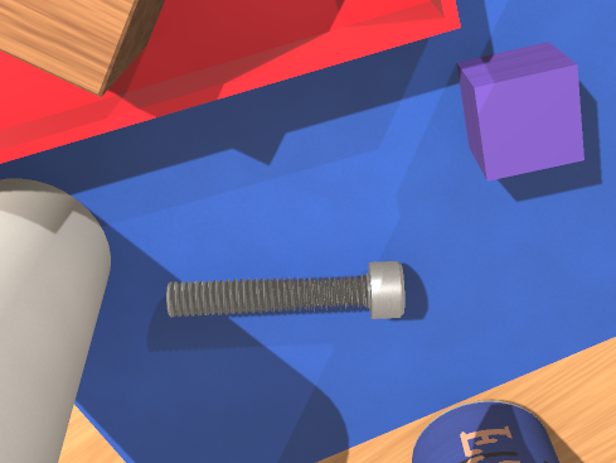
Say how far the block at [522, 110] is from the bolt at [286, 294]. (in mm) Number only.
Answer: 93
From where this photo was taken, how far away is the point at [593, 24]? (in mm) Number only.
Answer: 216
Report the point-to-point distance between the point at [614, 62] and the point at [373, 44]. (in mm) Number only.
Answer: 80
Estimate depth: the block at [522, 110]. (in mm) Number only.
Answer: 200
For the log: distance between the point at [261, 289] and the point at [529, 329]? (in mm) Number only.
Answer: 97
